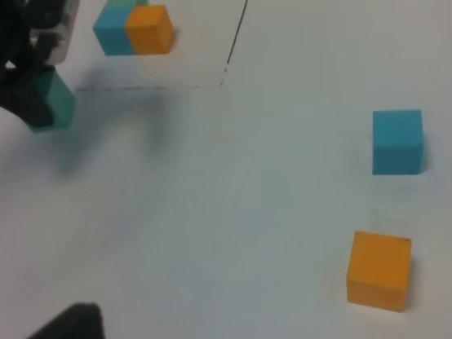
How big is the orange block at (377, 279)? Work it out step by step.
Physical size ≈ 5.3 cm
Edges: (373, 307), (384, 235)
Apparent size = √((384 − 373)² + (307 − 235)²) = 73 px
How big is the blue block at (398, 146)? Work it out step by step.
Physical size ≈ 5.5 cm
Edges: (398, 111), (398, 174)
Apparent size = 174 − 111 = 63 px
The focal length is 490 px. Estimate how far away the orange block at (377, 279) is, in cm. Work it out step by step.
Depth = focal length × physical size ÷ apparent size = 490 × 5.3 ÷ 73 = 35.6 cm
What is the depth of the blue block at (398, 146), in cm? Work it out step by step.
Depth = focal length × physical size ÷ apparent size = 490 × 5.5 ÷ 63 = 42.8 cm
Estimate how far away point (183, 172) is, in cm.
48.4
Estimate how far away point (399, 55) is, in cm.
53.8
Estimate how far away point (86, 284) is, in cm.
42.1
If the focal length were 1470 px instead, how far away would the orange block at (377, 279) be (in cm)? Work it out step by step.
Depth = focal length × physical size ÷ apparent size = 1470 × 5.3 ÷ 73 = 106.7 cm
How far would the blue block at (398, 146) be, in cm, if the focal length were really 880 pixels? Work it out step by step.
Depth = focal length × physical size ÷ apparent size = 880 × 5.5 ÷ 63 = 76.8 cm
